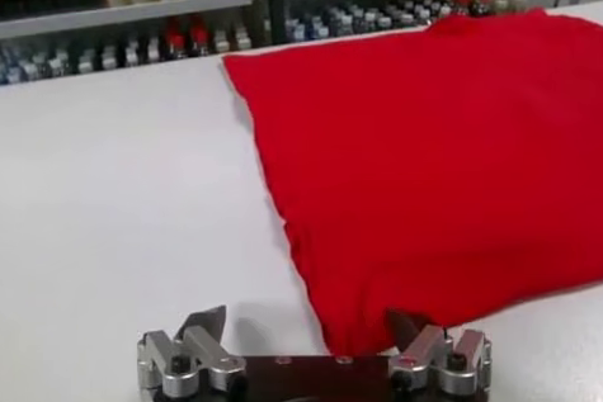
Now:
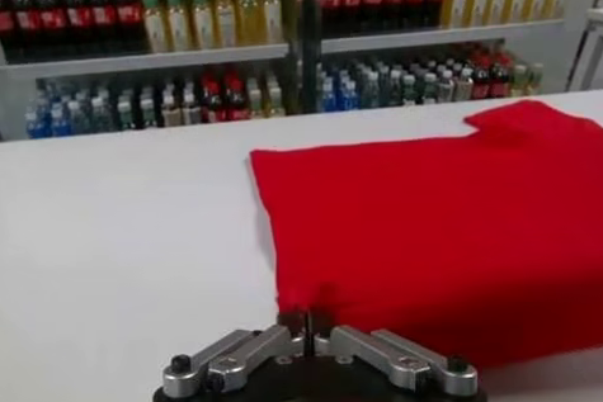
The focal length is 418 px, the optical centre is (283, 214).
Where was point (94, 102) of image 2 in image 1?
[52, 63]
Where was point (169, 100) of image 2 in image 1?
[132, 58]
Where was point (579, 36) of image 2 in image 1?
out of view
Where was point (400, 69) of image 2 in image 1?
[375, 11]
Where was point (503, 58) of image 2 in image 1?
out of view
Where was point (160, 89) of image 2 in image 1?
[123, 47]
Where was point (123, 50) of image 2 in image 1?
[77, 4]
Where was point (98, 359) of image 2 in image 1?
[1, 304]
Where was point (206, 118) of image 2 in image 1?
hidden
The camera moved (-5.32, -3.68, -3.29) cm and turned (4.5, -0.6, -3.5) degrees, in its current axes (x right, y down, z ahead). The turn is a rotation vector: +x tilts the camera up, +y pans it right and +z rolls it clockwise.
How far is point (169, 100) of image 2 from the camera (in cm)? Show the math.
In image 1: (132, 58)
Lens distortion: small
Corrected for the turn = (132, 58) rotated by (-4.5, 0.6, 3.5) degrees = (149, 86)
Parallax in x = 149 - 169 = -20 px
Pixels from centre = 149 - 283 = -134 px
Depth = (focal length · move right - pixels from centre · move ahead) / parallax = (418 · (-5.32) - (-134) · (-3.29)) / (-20) = (-2223.76 - 440.86) / (-20) = -2664.62 / (-20) = 133.2 cm
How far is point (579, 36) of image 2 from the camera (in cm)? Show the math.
In image 1: out of view, so can't triangulate
Depth ≈ 139.7 cm
